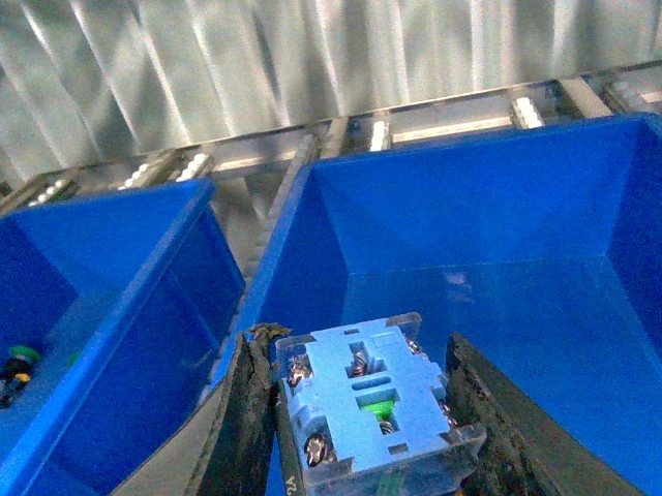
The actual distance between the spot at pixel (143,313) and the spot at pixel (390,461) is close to 332 mm.
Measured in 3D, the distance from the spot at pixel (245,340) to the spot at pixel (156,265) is 326 mm.
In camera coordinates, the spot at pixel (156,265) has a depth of 379 mm.
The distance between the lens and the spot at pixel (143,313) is 354 mm.
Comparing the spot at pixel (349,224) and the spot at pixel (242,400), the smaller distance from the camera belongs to the spot at pixel (242,400).
